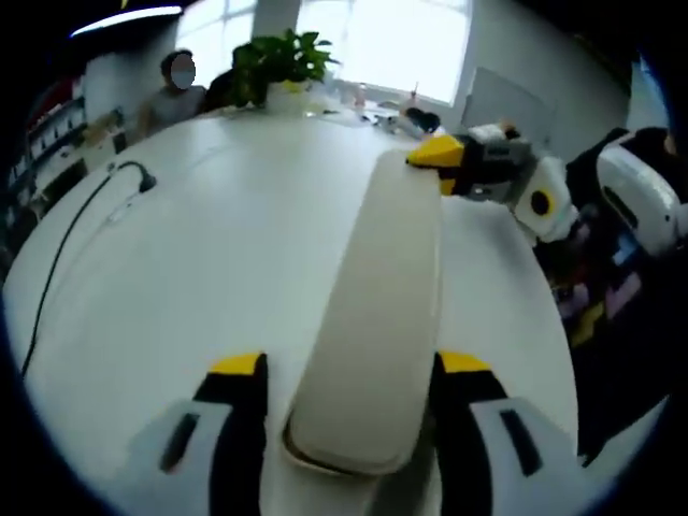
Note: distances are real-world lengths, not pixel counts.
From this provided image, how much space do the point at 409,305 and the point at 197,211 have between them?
0.793 ft

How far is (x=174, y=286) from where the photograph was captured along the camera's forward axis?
13.8cm

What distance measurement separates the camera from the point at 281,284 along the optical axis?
15.9 cm

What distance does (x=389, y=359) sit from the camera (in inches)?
3.24

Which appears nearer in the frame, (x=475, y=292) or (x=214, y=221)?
(x=475, y=292)

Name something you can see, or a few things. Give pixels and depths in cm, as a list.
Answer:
- white table [204,258]: 16.4 cm

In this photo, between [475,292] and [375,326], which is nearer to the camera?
[375,326]

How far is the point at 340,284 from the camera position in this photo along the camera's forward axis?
10.9 centimetres

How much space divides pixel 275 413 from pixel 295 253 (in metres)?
0.125

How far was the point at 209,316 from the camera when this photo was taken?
128mm

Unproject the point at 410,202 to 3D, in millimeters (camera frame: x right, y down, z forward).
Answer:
(39, -34, 140)

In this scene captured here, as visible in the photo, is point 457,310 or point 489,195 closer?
point 457,310

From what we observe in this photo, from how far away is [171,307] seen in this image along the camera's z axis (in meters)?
0.125

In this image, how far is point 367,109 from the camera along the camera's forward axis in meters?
1.027

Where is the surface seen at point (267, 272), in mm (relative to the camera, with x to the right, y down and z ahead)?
(-64, 13, 165)

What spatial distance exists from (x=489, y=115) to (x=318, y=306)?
2.412 m

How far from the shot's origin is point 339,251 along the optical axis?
0.635 feet

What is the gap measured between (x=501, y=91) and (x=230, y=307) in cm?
252.7
